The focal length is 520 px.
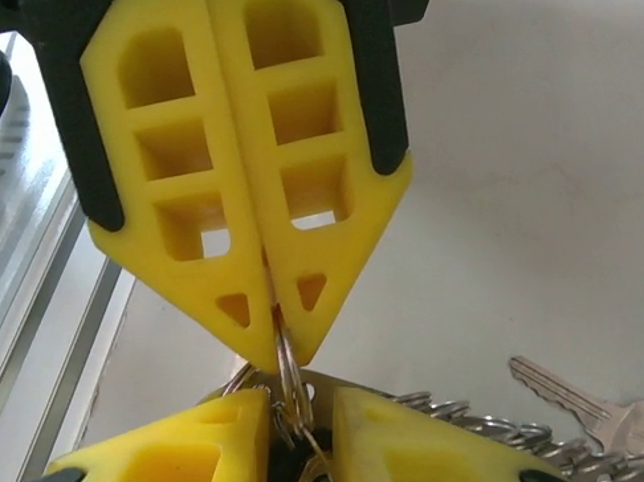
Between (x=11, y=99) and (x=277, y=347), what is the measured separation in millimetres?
287

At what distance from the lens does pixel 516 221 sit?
19.8 centimetres

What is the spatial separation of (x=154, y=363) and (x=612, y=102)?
0.21m

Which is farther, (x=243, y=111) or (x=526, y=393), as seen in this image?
(x=526, y=393)

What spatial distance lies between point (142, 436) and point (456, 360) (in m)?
0.13

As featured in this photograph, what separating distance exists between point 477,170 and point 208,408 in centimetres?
16.2

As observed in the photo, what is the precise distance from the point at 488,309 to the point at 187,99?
0.14 metres

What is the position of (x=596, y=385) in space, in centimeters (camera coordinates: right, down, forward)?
(8.6, 4.5, 16.7)

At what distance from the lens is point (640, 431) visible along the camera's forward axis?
0.16 metres

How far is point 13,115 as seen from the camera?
0.28m

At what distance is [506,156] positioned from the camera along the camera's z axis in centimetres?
21.2

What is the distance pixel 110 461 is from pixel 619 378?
158 millimetres

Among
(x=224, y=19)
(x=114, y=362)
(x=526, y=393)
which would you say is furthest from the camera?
(x=114, y=362)

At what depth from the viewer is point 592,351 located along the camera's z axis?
0.564ft

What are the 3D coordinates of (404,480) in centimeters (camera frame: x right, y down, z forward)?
(1.1, 3.3, 7.4)

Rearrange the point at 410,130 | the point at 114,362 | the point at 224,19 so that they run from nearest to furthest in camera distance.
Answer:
the point at 224,19 → the point at 114,362 → the point at 410,130

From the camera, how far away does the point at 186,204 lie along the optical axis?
0.08 metres

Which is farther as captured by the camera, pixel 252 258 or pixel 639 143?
pixel 639 143

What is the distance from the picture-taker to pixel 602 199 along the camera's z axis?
0.642 feet

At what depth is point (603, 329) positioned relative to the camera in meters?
0.17

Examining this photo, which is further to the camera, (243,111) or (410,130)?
(410,130)

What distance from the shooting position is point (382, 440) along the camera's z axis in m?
0.07

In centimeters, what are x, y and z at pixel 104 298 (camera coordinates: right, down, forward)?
(-9.3, 2.4, 21.7)
